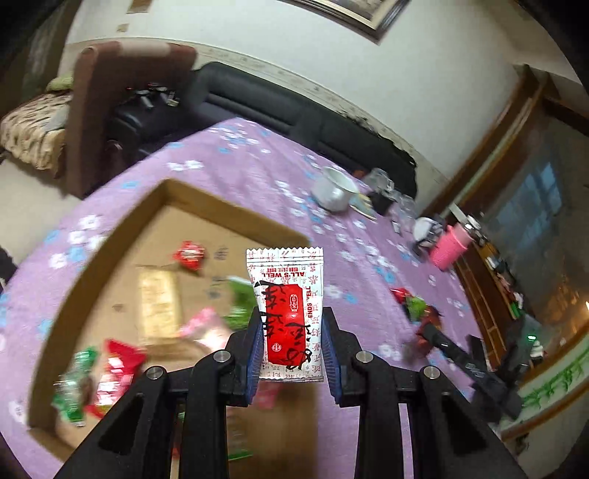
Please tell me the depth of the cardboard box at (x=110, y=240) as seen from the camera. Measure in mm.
157 millimetres

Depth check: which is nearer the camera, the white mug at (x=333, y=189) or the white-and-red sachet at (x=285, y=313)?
the white-and-red sachet

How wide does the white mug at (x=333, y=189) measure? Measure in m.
0.083 metres

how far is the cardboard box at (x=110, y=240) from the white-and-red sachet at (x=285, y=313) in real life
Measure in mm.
174 millimetres

